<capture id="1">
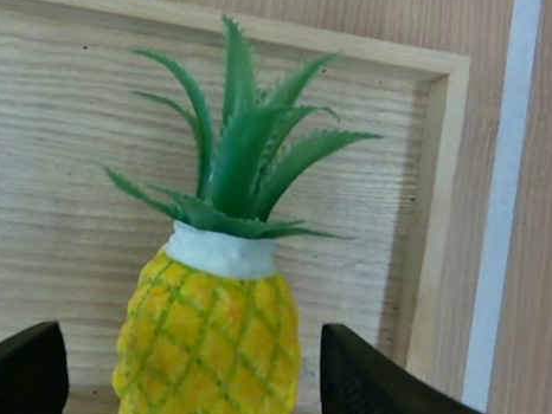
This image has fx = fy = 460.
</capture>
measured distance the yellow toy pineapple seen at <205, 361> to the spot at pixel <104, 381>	0.074 metres.
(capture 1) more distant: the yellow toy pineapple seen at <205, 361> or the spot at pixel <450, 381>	The spot at pixel <450, 381>.
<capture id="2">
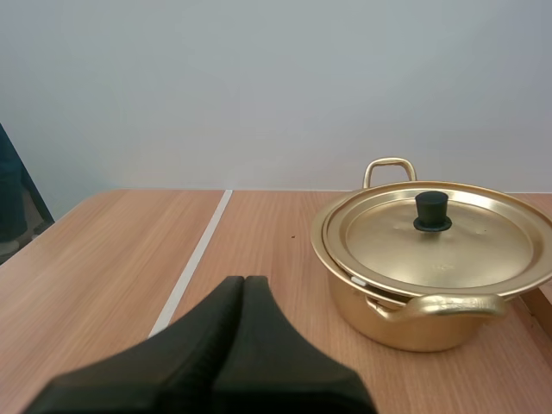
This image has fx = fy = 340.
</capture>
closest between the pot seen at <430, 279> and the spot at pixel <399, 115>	The pot seen at <430, 279>.
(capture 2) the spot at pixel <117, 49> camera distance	0.413 metres.
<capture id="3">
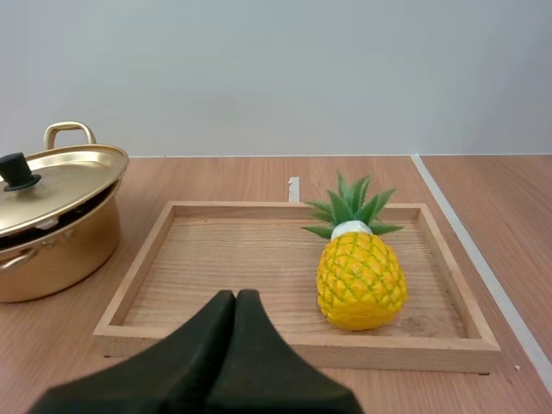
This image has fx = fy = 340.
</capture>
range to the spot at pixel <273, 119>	0.451 metres.
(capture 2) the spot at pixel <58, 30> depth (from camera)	0.408 metres.
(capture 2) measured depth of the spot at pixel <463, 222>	0.265 metres.
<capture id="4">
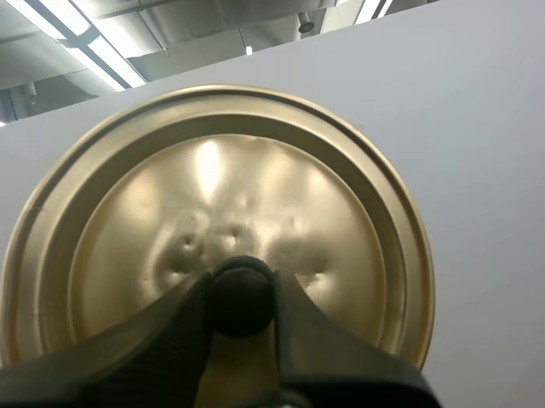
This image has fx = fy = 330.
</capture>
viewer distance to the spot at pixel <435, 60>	0.409 metres.
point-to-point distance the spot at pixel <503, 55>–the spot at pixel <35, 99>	3.755 metres.
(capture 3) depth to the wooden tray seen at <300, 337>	0.218 metres.
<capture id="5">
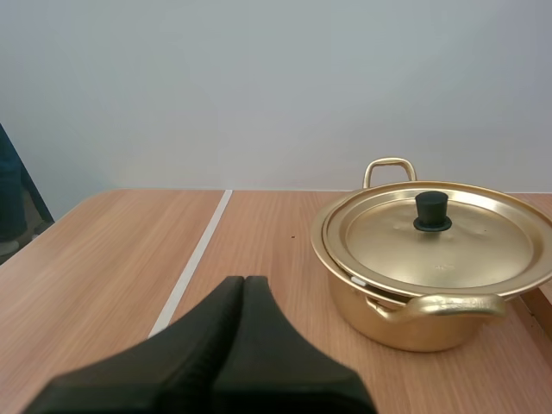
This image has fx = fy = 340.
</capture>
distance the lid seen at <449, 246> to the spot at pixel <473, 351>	0.087 metres.
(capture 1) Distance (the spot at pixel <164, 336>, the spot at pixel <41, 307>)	0.075 metres.
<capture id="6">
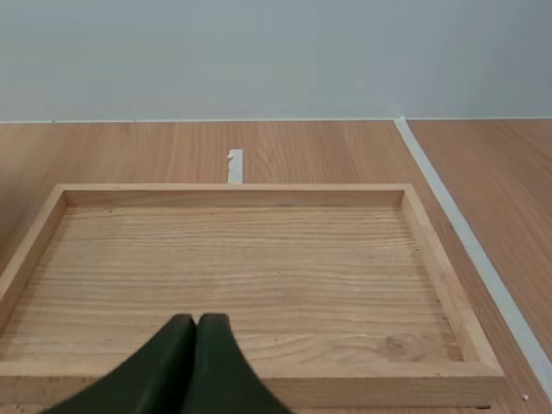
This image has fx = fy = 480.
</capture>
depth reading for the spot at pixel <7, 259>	0.305 metres.
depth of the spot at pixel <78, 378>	0.214 metres.
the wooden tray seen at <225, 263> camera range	0.298 metres.
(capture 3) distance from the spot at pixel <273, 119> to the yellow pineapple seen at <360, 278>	0.296 metres.
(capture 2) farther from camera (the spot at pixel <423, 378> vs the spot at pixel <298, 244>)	The spot at pixel <298, 244>.
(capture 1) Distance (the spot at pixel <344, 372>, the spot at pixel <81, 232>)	0.118 metres.
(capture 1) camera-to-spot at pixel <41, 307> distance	0.169 metres.
